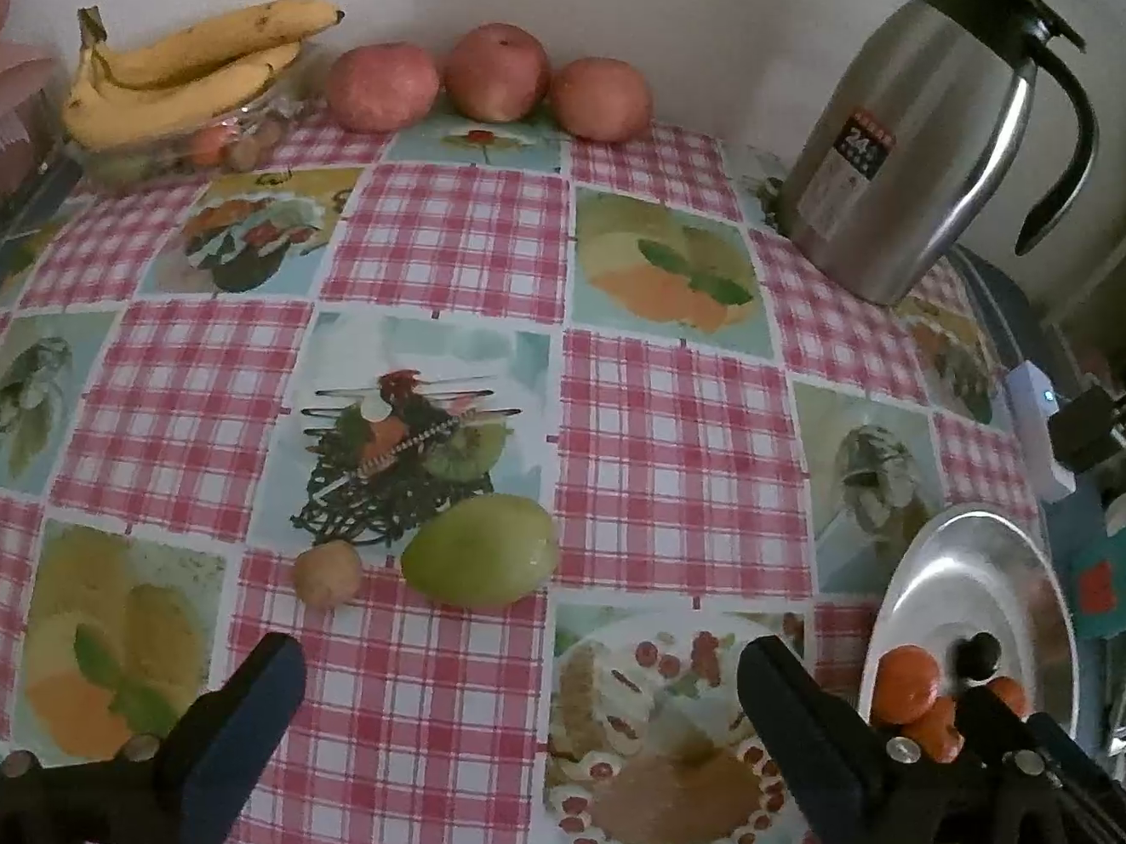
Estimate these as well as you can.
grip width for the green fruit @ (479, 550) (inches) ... 2
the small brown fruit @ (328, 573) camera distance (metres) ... 0.17
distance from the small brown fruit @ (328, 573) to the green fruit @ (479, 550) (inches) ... 2
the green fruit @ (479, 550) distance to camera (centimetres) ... 16
